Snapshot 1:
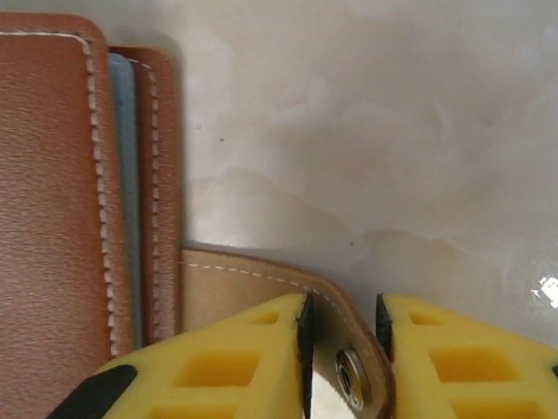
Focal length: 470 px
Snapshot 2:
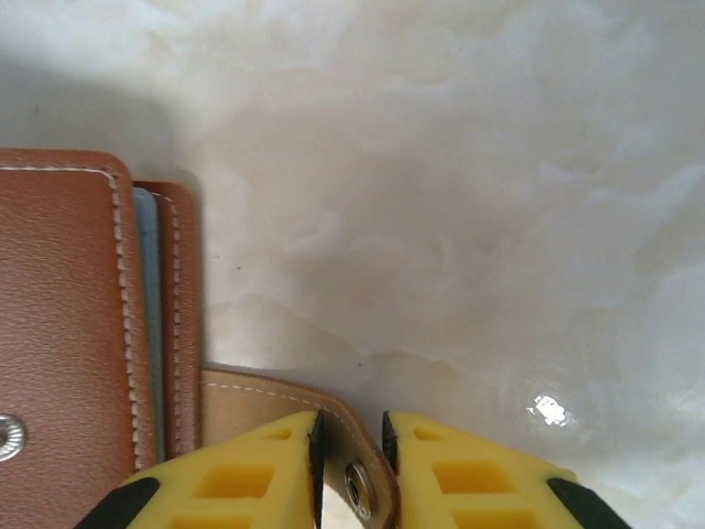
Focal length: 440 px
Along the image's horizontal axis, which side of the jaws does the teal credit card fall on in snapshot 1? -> left
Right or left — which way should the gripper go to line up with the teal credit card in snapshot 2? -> left
